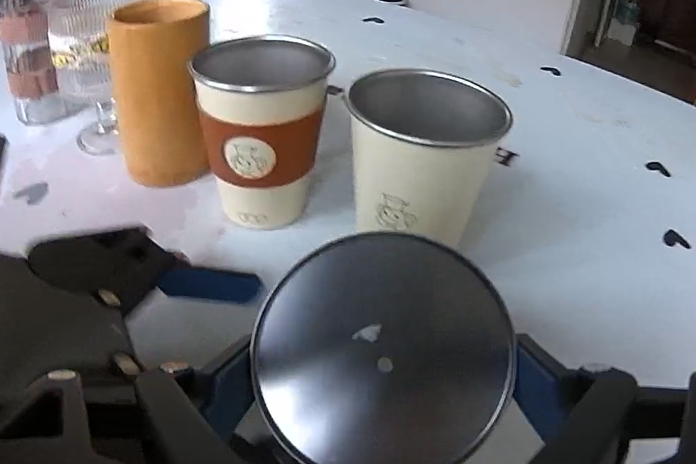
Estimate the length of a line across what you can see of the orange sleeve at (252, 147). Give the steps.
True span ~ 6.5 cm
Opposite edges: (207, 149), (317, 146)
Span in pixels = sqrt((317 - 207)**2 + (149 - 146)**2) = 110 px
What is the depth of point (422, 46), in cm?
64.2
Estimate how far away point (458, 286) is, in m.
0.127
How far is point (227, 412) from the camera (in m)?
0.106
